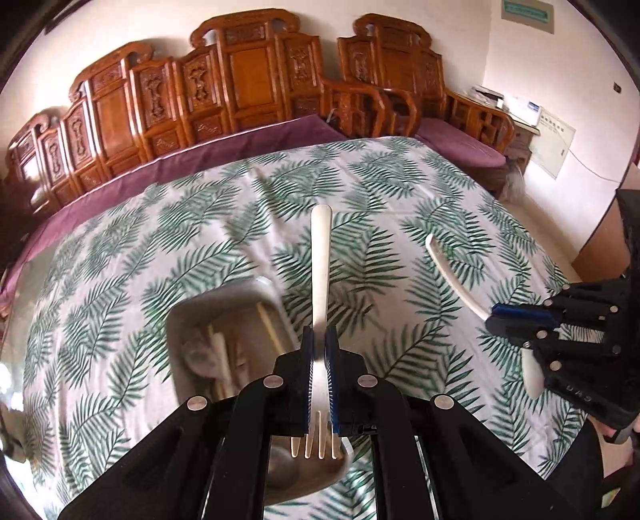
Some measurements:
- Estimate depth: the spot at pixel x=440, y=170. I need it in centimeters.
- About 50.9 cm
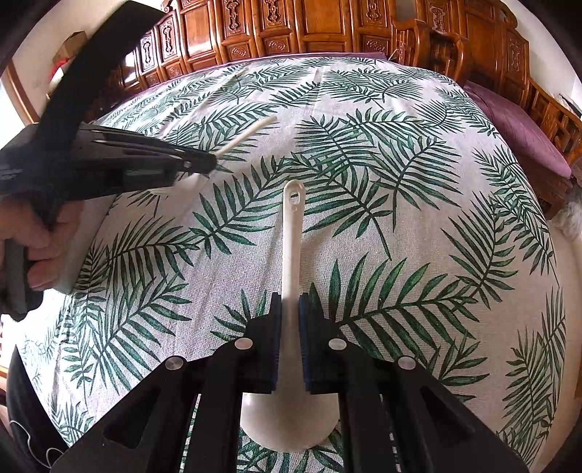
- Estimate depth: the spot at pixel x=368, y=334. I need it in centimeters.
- About 11.5 cm
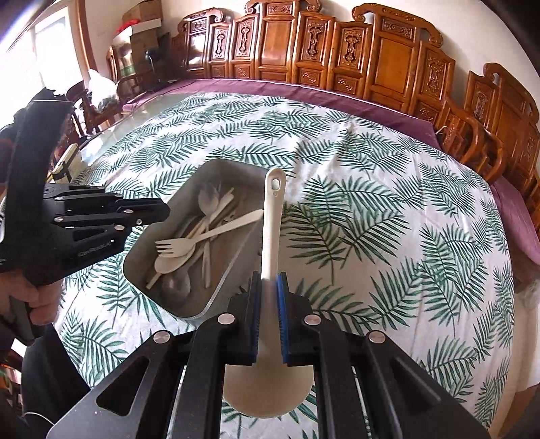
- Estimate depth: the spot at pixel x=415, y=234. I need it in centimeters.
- About 26.3 cm
